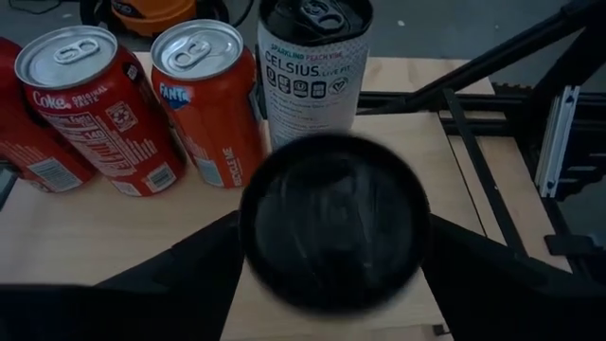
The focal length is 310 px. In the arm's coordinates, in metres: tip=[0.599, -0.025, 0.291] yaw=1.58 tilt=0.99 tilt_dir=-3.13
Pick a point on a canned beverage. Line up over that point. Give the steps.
Canned beverage: at (331, 218)
Spot straight below the gripper: (333, 226)
Error right in the picture ≈ -0.002 m
Error up in the picture ≈ -0.008 m, after correcting for the viewing angle (in raw pixels, the point is above the landing spot)
Picture right, in the arm's axes = (cos(yaw), sin(yaw)) = (cos(1.58), sin(1.58)) = (-0.009, 1.000)
Picture up, in the arm's axes = (-sin(yaw), cos(yaw)) = (-1.000, -0.009)
Move = error right × picture right + error up × picture up = -0.002 × (-0.009, 1.000) + (-0.008) × (-1.000, -0.009) = (0.008, -0.002) m
Target = tip + move = (0.599, -0.025) + (0.008, -0.002) = (0.607, -0.027) m
Distance to move = √(0.008² + (-0.002)²) = 0.008 m
Lined up before moving (within 0.02 m)? 0.008 < 0.02, so yes
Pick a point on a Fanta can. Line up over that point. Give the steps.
Fanta can: at (213, 95)
Spot straight below the gripper: (333, 226)
Error right in the picture ≈ -0.064 m
Error up in the picture ≈ 0.092 m
Picture right, in the arm's axes = (cos(yaw), sin(yaw)) = (cos(1.58), sin(1.58)) = (-0.009, 1.000)
Picture up, in the arm's axes = (-sin(yaw), cos(yaw)) = (-1.000, -0.009)
Move = error right × picture right + error up × picture up = -0.064 × (-0.009, 1.000) + 0.092 × (-1.000, -0.009) = (-0.091, -0.065) m
Target = tip + move = (0.599, -0.025) + (-0.091, -0.065) = (0.508, -0.090) m
Distance to move = √((-0.091)² + (-0.065)²) = 0.112 m
Lined up before moving (within 0.02 m)? 0.112 ≥ 0.02, so no
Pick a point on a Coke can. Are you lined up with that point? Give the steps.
Coke can: at (86, 105)
Spot straight below the gripper: (333, 226)
Error right in the picture ≈ -0.134 m
Error up in the picture ≈ 0.082 m
Picture right, in the arm's axes = (cos(yaw), sin(yaw)) = (cos(1.58), sin(1.58)) = (-0.009, 1.000)
Picture up, in the arm's axes = (-sin(yaw), cos(yaw)) = (-1.000, -0.009)
Move = error right × picture right + error up × picture up = -0.134 × (-0.009, 1.000) + 0.082 × (-1.000, -0.009) = (-0.081, -0.135) m
Target = tip + move = (0.599, -0.025) + (-0.081, -0.135) = (0.518, -0.160) m
Distance to move = √((-0.081)² + (-0.135)²) = 0.157 m
Lined up (within 0.02 m)? 0.157 ≥ 0.02, so no
